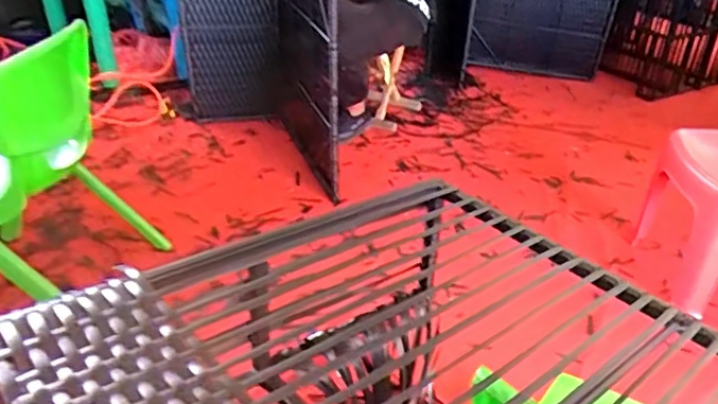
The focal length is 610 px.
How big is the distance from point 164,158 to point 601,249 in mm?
1286

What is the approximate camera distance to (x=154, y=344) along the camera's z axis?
0.47m

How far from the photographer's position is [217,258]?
0.57 m

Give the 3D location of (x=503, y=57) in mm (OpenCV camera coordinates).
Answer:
(614, -602, 2556)

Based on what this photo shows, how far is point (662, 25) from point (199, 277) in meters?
2.57

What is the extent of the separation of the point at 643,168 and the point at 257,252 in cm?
168.5

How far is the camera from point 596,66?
2.58 meters

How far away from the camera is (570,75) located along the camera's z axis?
2598 mm

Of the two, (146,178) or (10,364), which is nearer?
(10,364)

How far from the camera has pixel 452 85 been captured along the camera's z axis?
2.62 m

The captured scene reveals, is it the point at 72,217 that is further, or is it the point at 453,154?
the point at 453,154

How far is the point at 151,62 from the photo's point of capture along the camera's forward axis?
2442mm

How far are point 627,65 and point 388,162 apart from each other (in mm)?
1380

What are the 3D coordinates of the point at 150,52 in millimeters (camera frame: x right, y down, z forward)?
(-751, -544, 2447)

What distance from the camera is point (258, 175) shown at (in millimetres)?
1748

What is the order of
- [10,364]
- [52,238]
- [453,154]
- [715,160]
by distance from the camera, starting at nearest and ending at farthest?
[10,364] < [715,160] < [52,238] < [453,154]

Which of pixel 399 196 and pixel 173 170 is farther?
pixel 173 170

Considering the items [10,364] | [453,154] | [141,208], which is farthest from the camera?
[453,154]

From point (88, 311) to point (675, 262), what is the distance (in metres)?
1.39

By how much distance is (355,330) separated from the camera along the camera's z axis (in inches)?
31.38

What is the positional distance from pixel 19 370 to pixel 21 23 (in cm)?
240.8

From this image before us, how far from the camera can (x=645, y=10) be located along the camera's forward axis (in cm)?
245.9

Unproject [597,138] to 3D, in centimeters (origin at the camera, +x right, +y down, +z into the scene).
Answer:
(85.9, -22.8, 211.7)
